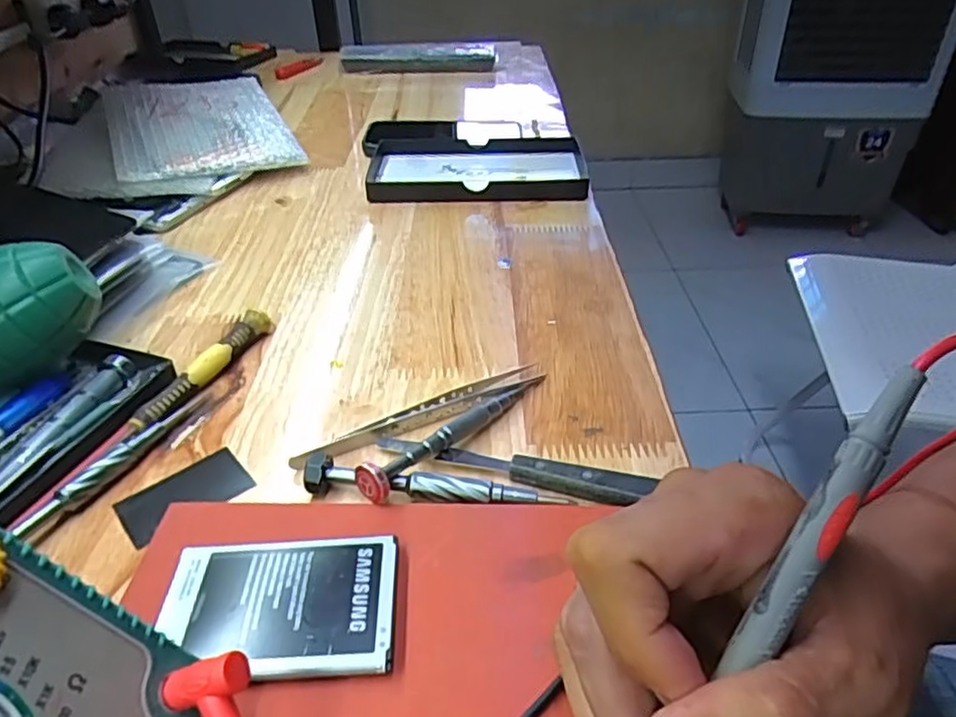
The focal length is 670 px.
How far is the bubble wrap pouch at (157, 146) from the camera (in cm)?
59.9
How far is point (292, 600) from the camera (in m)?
0.23
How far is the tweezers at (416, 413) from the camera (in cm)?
32.0
